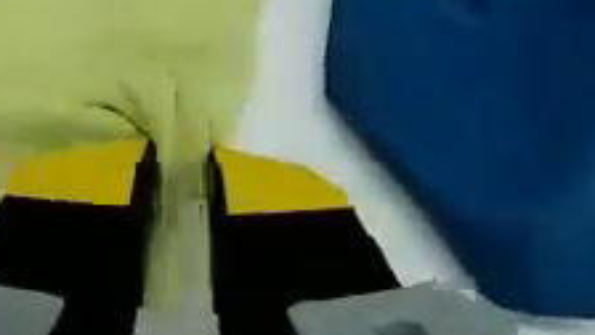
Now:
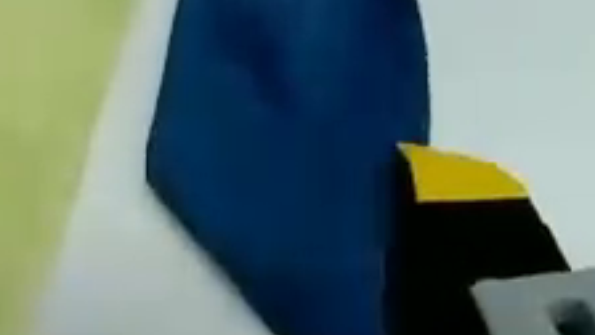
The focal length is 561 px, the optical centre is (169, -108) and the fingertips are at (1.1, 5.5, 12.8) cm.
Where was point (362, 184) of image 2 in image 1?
out of view
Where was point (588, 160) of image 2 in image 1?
out of view
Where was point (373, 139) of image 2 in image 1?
out of view
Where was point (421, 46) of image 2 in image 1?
out of view
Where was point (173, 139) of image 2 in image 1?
[357, 44]
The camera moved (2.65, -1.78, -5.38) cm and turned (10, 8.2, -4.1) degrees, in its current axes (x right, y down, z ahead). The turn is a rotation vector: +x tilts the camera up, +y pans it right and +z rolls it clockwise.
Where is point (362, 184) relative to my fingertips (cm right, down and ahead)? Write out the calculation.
Match in image 1: out of view, so can't triangulate
Depth by eye ≈ 15.7 cm
Right of the camera ≈ 6.3 cm
Down from the camera ≈ 9.5 cm
From the fingertips = (right, down, depth) − fingertips = (6.3, 9.5, 15.7) − (1.1, 5.5, 12.8) = (5.2, 4.0, 2.9) cm
Would the fingertips close on that exact spot? no
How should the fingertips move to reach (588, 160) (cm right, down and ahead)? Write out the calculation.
Match in image 1: out of view, so can't triangulate
Depth by eye ≈ 14.7 cm
Right of the camera ≈ 15.6 cm
Down from the camera ≈ 10.0 cm
From the fingertips = (right, down, depth) − fingertips = (15.6, 10.0, 14.7) − (1.1, 5.5, 12.8) = (14.5, 4.5, 1.9) cm
Would the fingertips close on that exact spot? no
